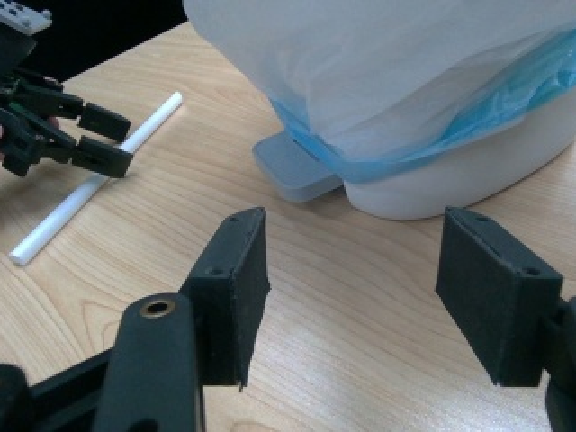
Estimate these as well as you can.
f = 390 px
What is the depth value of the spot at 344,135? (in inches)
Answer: 7.1 inches
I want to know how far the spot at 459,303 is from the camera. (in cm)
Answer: 8.9 centimetres
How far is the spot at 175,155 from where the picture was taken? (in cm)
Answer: 34.3 centimetres
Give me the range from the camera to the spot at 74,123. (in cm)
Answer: 45.7 centimetres
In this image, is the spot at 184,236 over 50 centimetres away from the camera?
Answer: nope
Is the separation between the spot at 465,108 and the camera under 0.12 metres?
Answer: nope
